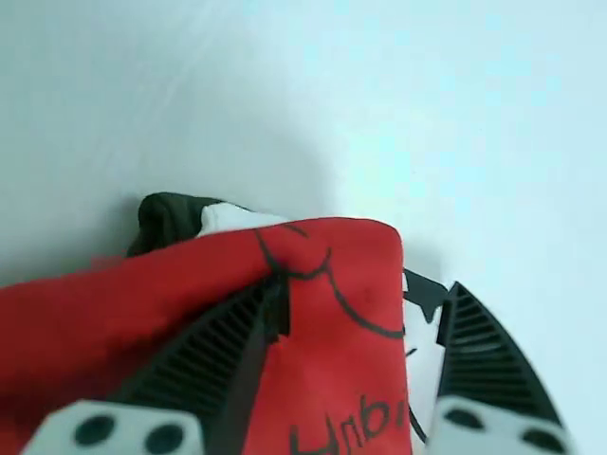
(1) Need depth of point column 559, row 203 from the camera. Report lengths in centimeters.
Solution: approx. 22.9 centimeters
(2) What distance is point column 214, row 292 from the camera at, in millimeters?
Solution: approx. 121 millimeters
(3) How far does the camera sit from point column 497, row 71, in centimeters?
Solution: approx. 20.5 centimeters
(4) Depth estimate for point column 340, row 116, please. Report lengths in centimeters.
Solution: approx. 17.9 centimeters
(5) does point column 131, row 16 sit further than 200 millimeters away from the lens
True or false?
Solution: false
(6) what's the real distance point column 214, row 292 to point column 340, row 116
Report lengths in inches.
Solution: approx. 3.8 inches
